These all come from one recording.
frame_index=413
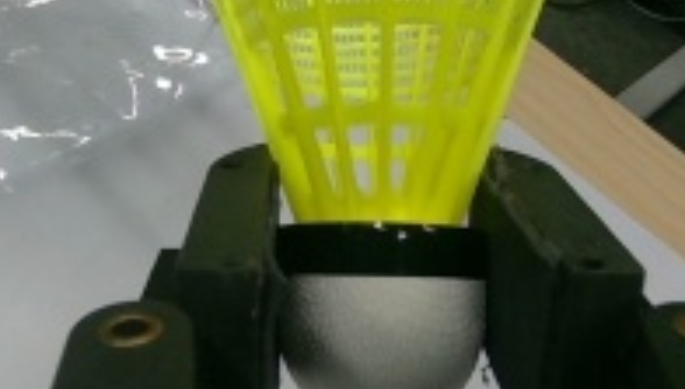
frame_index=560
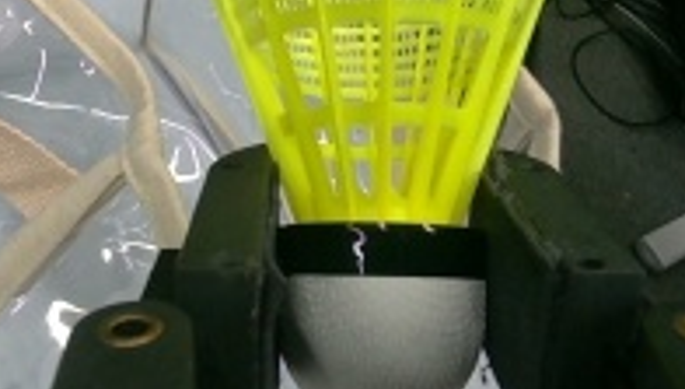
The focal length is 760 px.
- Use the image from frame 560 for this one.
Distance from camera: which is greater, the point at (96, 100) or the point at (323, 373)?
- The point at (96, 100) is more distant.
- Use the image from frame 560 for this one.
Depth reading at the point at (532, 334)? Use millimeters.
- Close to 79 millimetres.
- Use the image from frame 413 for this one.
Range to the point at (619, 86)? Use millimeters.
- Around 1449 millimetres.
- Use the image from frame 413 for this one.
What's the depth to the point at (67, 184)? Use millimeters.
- Close to 304 millimetres.
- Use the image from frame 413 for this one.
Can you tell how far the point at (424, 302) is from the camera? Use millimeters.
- Somewhere near 86 millimetres.
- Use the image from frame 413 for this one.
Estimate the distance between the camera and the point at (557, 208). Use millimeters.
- About 87 millimetres from the camera.
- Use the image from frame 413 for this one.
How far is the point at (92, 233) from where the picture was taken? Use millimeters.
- Roughly 293 millimetres.
